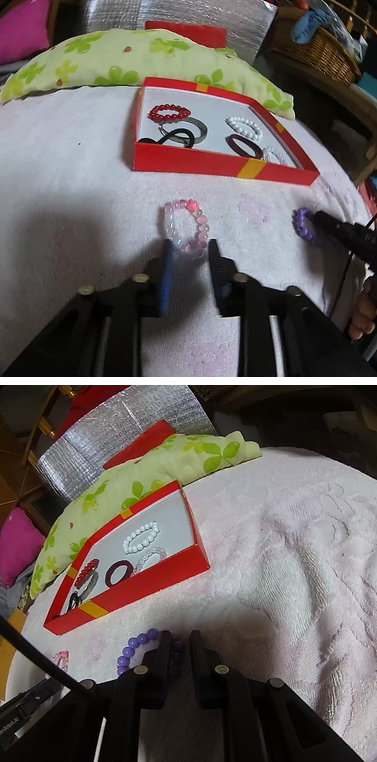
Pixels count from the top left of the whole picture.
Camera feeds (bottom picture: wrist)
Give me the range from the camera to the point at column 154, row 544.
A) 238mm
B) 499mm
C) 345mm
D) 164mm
A
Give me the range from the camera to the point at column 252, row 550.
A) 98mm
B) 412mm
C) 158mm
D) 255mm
C
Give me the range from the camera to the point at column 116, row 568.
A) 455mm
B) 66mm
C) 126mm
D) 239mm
D
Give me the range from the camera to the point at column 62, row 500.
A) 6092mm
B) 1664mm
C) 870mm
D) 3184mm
C
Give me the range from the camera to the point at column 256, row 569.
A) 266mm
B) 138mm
B
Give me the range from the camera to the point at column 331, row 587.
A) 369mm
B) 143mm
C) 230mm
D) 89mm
D
